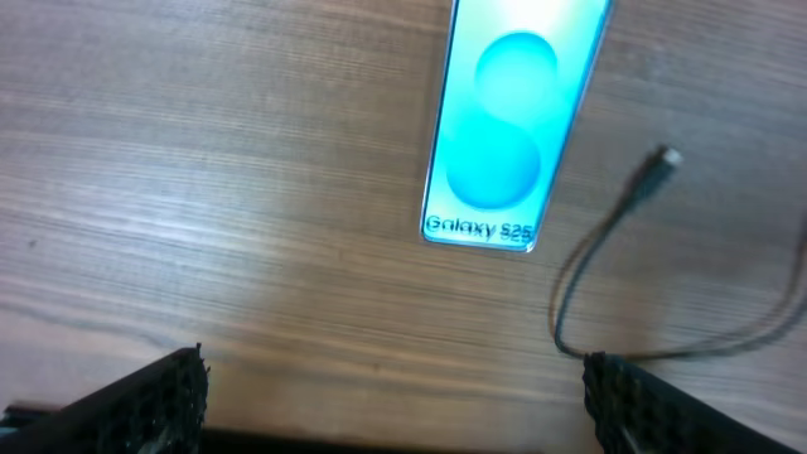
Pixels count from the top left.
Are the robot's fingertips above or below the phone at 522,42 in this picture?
In the picture, the robot's fingertips are below the phone at 522,42.
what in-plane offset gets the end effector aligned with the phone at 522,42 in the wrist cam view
I'd say 5.6cm to the right and 6.6cm up.
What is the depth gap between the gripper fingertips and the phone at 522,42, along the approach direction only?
14.0cm in the pointing direction.
